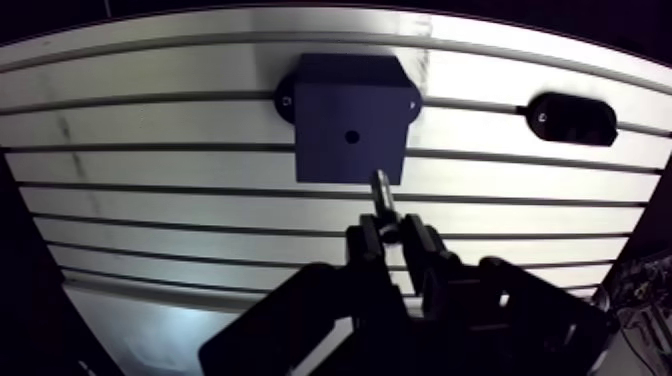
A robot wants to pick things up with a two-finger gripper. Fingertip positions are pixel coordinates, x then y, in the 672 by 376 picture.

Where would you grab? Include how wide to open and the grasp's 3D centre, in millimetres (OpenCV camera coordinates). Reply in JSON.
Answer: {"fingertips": [[567, 153], [585, 79]], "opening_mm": 76, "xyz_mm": [234, -68, 291]}

